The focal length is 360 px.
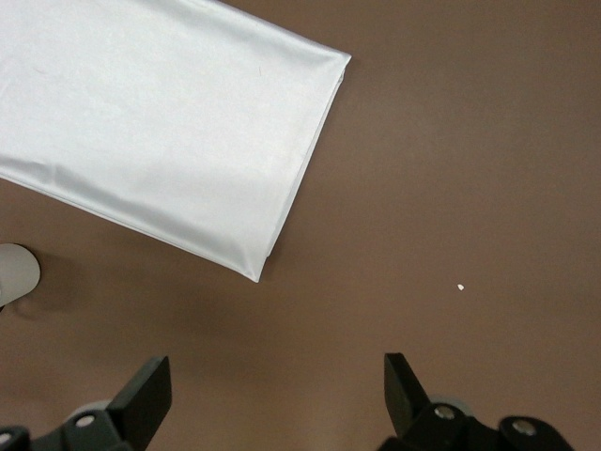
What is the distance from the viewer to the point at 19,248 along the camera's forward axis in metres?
0.568

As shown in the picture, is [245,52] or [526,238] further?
[526,238]

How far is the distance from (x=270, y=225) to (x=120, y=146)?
0.827 feet

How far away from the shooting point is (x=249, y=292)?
579mm

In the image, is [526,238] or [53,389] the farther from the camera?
[53,389]

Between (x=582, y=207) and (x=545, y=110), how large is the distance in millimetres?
155

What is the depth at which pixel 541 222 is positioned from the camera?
54.1cm

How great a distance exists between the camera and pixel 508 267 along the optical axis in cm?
55.6

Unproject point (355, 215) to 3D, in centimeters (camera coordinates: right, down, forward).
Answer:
(8.0, -1.7, 55.0)

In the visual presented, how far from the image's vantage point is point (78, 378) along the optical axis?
2.032ft

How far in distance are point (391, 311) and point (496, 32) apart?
1.406 feet

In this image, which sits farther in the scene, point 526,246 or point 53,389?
point 53,389

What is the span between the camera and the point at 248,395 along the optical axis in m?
0.614

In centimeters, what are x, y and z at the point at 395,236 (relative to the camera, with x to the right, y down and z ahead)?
(14.2, 1.4, 55.3)

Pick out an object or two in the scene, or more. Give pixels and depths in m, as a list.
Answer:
- cloth (160, 122): 0.529 m

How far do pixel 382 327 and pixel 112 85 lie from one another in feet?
1.798

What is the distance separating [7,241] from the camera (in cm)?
57.8

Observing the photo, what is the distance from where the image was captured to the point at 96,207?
1.814ft
